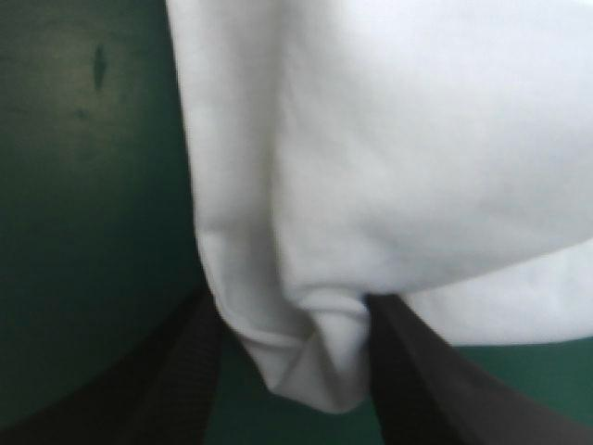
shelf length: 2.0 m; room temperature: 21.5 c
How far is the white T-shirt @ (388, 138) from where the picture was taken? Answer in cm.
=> 9.3 centimetres
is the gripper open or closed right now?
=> it looks partly open, with some of the white fabric between its fingers.
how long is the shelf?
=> the shelf is 2.0 m long.
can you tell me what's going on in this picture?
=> a gripper with dark fingers is at the edge of a folded piece of white fabric lying on a dark green surface.
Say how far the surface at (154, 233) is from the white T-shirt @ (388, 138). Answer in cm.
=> 6.0 centimetres
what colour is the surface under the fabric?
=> dark green
